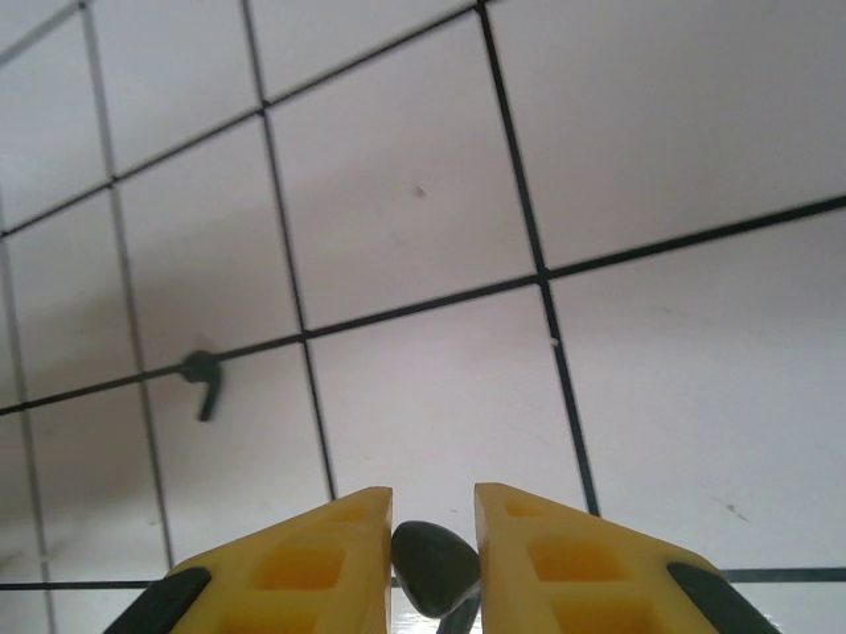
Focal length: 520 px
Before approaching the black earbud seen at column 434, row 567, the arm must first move 0.0 centimeters right and 1.0 centimeters down.
